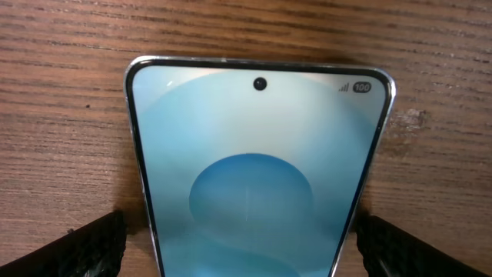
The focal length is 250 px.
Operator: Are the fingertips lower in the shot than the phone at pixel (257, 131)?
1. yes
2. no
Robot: 1
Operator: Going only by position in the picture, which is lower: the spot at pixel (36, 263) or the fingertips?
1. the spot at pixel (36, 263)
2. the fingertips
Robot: 1
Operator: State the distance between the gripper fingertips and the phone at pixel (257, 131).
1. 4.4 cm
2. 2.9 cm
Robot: 1
